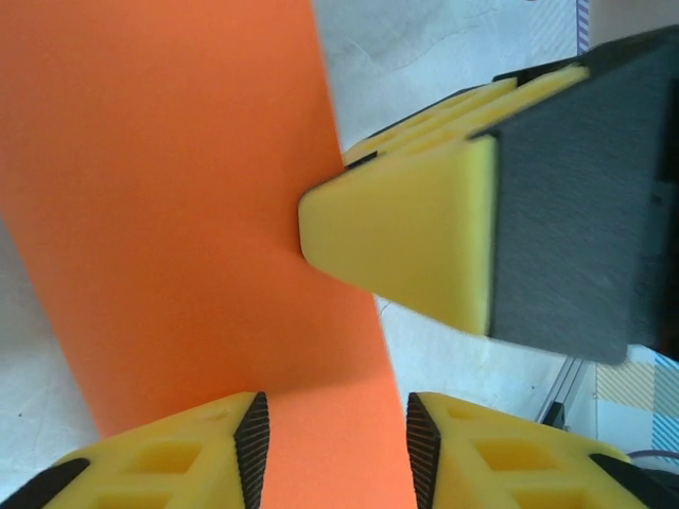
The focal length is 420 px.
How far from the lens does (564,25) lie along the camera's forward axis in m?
0.425

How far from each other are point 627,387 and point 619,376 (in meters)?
0.019

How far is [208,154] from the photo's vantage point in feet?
0.295

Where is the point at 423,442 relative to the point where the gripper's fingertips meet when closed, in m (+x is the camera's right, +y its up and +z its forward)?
(0.017, -0.002, -0.011)

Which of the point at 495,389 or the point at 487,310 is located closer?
the point at 487,310

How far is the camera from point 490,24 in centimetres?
29.4

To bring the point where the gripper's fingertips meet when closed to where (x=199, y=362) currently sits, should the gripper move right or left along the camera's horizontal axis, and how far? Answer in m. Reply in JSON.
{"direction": "left", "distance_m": 0.033}

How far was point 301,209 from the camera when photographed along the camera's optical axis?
9.1 cm

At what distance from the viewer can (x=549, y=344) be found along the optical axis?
0.243 ft

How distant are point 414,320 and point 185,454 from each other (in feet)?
0.611

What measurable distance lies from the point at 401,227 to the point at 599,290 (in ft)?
0.121

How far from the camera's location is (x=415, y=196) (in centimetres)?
7.0

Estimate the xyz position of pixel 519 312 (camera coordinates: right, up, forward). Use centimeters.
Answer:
(3.2, -1.0, 7.1)

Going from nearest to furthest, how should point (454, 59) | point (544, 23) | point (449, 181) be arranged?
point (449, 181), point (454, 59), point (544, 23)

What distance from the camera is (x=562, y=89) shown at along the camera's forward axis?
64 mm

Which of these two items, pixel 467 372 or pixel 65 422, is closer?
pixel 65 422

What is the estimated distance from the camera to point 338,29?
180 millimetres

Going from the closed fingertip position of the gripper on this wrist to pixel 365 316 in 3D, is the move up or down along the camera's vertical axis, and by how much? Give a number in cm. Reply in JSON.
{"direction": "up", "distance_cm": 2.0}

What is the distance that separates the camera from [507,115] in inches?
2.58

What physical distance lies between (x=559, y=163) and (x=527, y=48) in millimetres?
353

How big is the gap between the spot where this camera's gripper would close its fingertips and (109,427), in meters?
0.061

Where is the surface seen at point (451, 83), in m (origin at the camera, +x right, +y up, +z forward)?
(0.073, 0.107, 0.257)

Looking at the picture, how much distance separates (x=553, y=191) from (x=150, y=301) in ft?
0.278

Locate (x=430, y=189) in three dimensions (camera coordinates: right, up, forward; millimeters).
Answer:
(16, 11, 68)

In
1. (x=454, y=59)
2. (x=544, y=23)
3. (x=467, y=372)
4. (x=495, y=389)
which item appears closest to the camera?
(x=454, y=59)

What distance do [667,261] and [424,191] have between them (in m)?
0.053

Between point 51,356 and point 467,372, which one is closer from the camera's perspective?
point 51,356
